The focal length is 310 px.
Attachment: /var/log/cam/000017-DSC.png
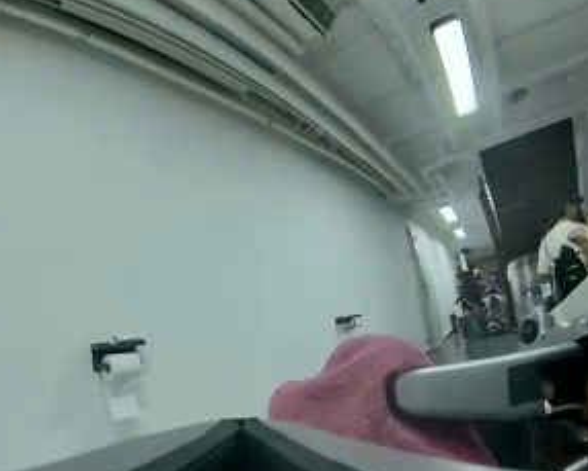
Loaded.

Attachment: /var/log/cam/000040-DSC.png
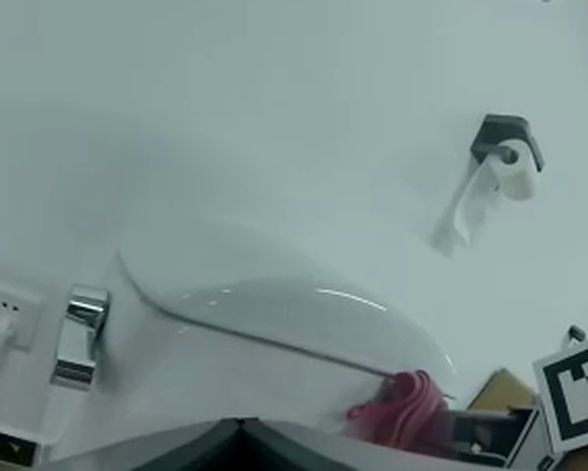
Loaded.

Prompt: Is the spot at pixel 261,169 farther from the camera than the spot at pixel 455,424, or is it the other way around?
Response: The spot at pixel 261,169

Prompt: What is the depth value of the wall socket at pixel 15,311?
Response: 0.33 m

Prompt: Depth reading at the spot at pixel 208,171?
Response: 0.42 m

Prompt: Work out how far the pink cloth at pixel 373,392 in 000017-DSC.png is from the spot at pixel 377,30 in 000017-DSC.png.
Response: 2.48 m

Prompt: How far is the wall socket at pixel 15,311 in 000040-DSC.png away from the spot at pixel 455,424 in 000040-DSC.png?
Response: 0.54 m

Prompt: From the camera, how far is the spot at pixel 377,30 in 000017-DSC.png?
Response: 2.03 m

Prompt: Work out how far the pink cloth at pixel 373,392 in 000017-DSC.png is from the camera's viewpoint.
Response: 0.16 m

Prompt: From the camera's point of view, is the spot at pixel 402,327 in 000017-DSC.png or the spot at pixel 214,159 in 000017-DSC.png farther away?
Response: The spot at pixel 402,327 in 000017-DSC.png

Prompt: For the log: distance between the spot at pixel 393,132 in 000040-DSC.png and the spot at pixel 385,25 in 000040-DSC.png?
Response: 0.18 m

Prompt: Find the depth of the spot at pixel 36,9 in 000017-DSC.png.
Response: 0.93 m

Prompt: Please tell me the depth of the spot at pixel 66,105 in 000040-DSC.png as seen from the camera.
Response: 0.31 m

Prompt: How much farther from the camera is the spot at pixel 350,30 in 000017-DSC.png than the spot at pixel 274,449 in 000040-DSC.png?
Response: 1.92 m

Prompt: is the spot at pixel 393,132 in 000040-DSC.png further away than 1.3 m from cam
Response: No

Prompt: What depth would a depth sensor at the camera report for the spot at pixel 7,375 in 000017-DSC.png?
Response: 0.62 m

